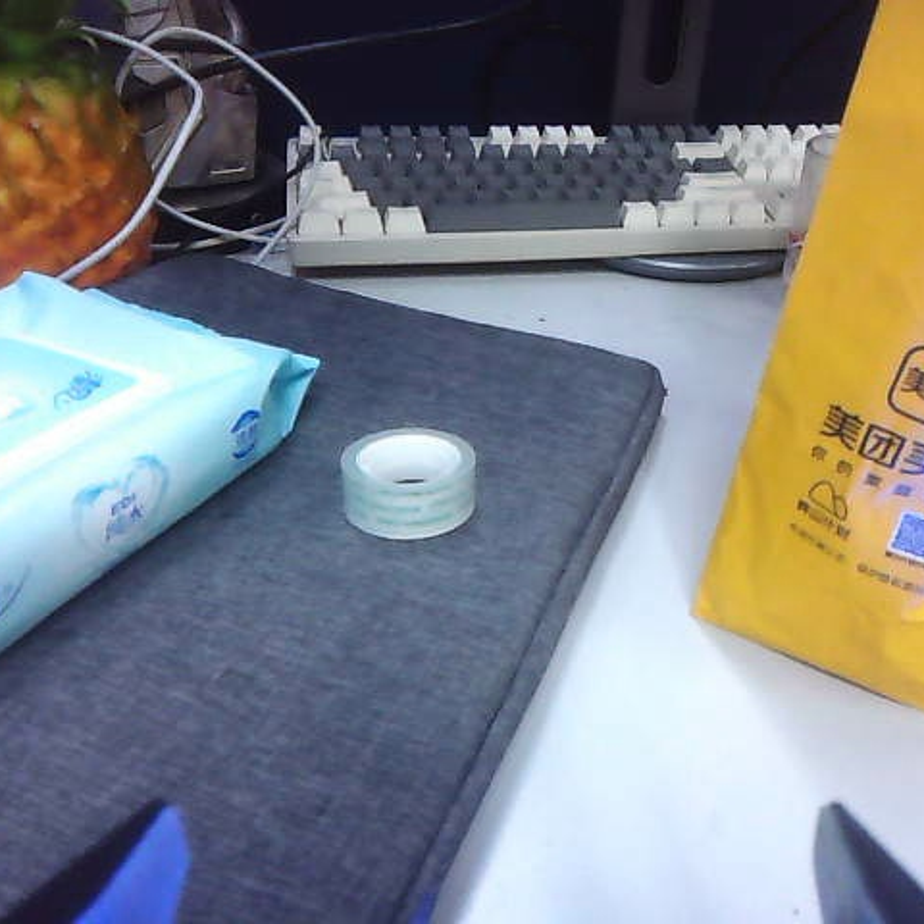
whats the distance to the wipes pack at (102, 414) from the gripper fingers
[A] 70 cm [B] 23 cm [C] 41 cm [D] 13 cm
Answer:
B
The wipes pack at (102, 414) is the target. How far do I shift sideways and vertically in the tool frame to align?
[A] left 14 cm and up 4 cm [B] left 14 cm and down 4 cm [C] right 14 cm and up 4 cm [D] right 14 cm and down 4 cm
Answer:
B
